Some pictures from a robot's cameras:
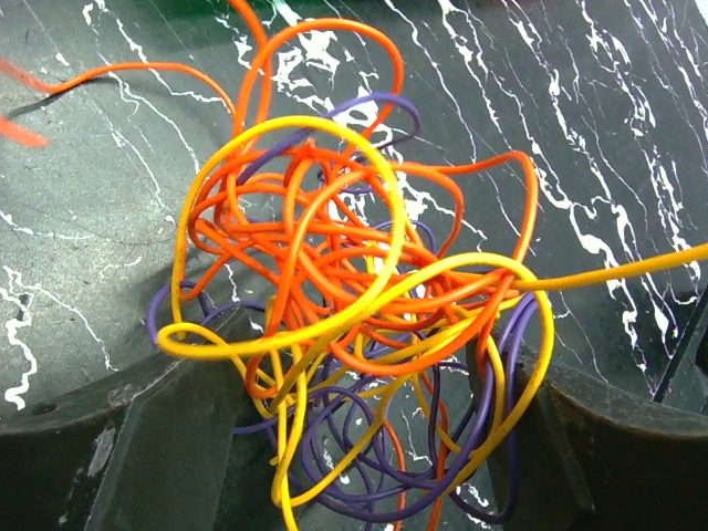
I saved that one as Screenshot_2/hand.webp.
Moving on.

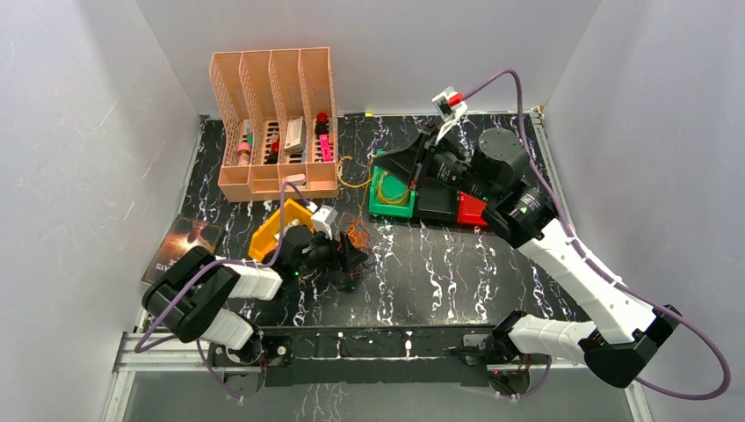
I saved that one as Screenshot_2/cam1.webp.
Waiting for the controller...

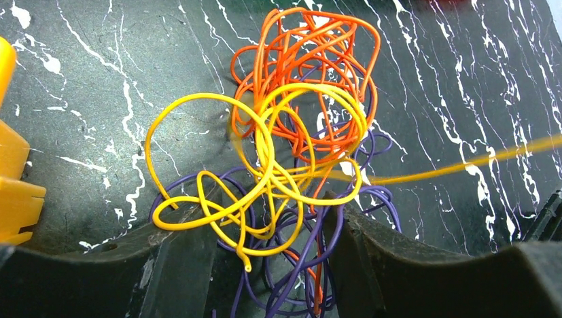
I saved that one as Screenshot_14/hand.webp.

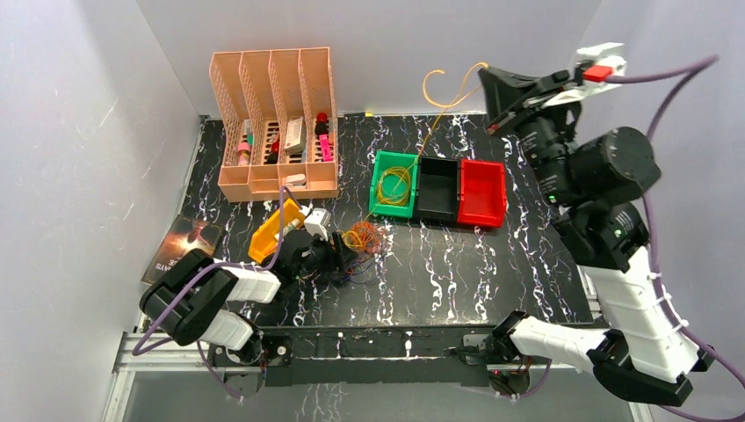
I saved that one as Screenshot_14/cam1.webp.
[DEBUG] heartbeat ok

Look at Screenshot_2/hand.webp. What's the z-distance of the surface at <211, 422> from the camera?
11.4 centimeters

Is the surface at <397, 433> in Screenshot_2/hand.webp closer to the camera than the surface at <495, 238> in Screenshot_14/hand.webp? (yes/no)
Yes

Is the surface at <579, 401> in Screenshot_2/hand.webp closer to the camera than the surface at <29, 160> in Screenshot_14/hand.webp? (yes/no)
Yes

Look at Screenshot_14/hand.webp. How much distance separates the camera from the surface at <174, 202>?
13.7 centimeters

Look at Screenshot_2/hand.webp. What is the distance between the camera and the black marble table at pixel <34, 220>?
14.0 centimeters

